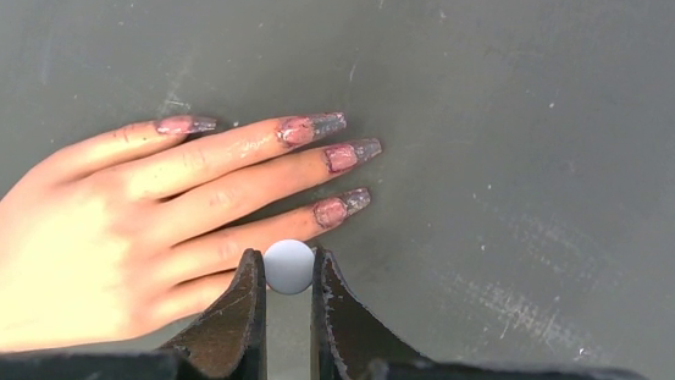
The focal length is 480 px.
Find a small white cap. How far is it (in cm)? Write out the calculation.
Position in the image: (289, 258)
Edge pixels: (289, 240), (289, 293)
Apparent size = 293 - 240 = 53 px
True size ≈ 1.5 cm
Depth = focal length * true size / apparent size = 480 * 1.5 / 53 = 13.6 cm
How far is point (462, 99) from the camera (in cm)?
19.0
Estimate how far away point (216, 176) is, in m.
0.18
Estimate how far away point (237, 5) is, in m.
0.21
